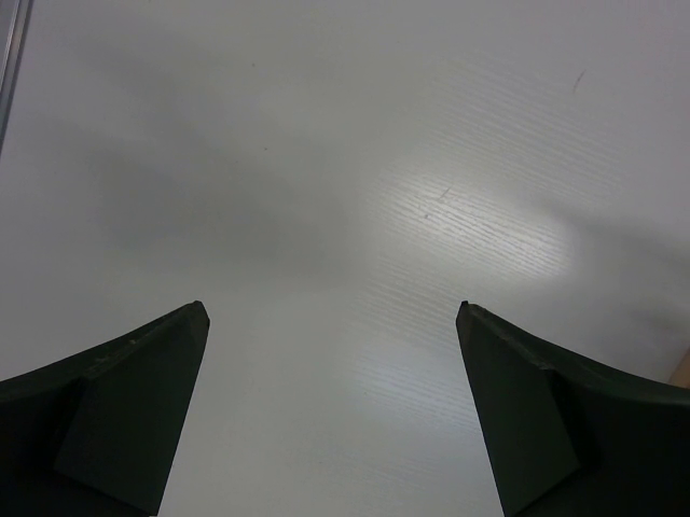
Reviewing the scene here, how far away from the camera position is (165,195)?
0.936 ft

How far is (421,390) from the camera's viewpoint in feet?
1.065

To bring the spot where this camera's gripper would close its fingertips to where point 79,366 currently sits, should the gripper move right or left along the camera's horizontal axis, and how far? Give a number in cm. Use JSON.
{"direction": "left", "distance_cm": 5.1}

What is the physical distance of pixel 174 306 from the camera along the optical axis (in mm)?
302

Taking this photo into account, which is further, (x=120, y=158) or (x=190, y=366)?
(x=120, y=158)

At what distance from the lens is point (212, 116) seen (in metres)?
0.275

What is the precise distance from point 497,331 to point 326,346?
216 millimetres

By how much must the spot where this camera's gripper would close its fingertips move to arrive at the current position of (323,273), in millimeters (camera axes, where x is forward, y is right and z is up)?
(152, -11, 9)

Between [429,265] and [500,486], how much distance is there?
0.204 meters

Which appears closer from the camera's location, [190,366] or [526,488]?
[526,488]

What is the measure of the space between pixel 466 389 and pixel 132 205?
0.278 meters

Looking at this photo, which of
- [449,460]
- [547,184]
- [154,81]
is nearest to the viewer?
[154,81]

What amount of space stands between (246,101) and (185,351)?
196 millimetres

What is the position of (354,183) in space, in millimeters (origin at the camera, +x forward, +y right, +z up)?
(288, 3, 51)

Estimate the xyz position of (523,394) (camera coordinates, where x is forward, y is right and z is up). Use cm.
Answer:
(9.2, 3.8, -3.0)

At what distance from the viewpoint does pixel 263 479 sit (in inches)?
13.26

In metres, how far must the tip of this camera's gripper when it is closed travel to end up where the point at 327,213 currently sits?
0.152

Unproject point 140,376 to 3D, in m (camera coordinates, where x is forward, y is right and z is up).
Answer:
(0.102, -0.051, -0.029)

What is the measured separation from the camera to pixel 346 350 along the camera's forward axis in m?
0.315

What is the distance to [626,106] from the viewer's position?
28.4 centimetres

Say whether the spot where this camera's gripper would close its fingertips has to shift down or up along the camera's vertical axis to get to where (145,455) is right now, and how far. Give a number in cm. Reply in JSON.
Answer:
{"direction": "down", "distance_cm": 3.0}

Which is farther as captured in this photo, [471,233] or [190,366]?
[471,233]

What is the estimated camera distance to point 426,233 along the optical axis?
0.298 m

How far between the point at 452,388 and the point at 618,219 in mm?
174

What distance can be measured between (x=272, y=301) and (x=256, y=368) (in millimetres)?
55

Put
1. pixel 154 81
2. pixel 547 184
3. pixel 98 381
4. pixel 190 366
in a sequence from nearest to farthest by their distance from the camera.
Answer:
1. pixel 98 381
2. pixel 190 366
3. pixel 154 81
4. pixel 547 184

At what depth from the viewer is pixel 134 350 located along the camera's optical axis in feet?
0.327
